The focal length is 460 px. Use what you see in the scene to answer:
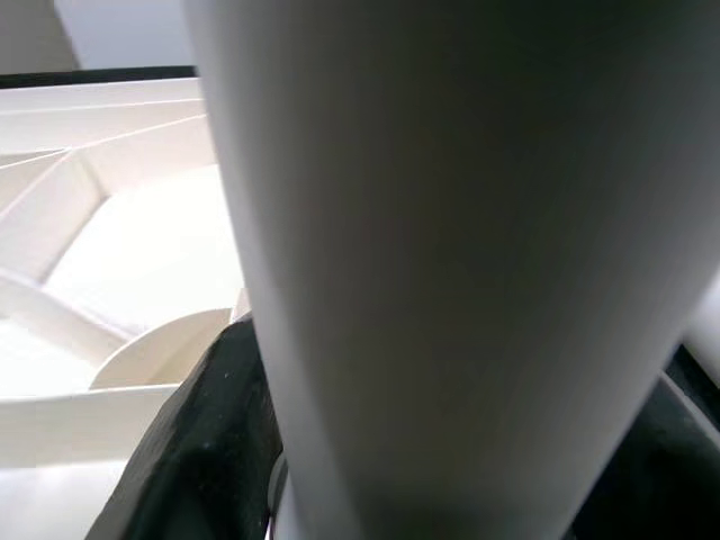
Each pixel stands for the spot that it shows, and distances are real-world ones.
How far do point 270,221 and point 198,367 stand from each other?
3.3 cm

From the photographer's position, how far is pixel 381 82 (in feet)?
0.132

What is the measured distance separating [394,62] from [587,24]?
1.6 cm

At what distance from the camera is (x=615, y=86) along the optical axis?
0.039 metres

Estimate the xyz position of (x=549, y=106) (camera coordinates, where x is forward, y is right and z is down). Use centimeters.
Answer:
(3.9, 1.6, -1.4)

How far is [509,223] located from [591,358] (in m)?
0.022

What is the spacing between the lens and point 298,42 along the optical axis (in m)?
0.041

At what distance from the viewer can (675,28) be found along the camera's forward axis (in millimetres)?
37

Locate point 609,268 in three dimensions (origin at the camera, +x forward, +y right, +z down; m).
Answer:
(0.047, 0.026, 0.000)

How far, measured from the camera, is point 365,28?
0.039 m

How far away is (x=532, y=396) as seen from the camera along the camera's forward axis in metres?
0.054

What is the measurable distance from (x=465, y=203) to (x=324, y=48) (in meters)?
0.019

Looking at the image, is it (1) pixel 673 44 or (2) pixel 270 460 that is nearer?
(1) pixel 673 44

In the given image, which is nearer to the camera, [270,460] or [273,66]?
[273,66]

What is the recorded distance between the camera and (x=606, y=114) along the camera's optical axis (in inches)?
1.57

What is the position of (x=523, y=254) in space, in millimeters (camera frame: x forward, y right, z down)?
(45, 16, -1)

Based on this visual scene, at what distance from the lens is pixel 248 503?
0.200ft

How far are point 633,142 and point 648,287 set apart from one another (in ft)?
0.058

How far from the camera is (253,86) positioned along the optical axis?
4.5cm

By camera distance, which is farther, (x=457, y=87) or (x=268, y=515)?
(x=268, y=515)

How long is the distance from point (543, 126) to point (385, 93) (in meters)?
0.014
